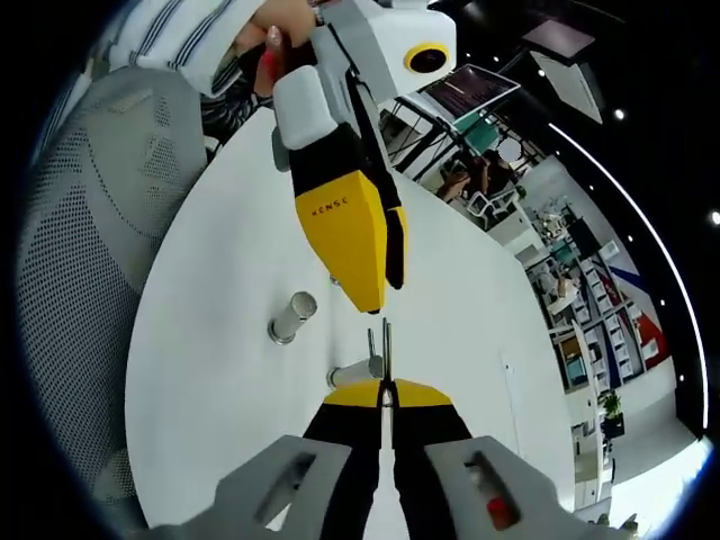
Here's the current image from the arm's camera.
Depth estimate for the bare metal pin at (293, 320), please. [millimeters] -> 158 mm.
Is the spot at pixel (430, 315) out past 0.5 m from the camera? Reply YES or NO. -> NO.
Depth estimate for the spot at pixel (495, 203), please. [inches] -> 123.0 in.
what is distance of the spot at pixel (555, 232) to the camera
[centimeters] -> 340.1 cm.
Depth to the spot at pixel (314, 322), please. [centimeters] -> 22.6 cm.
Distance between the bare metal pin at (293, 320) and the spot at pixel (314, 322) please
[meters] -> 0.069 m.
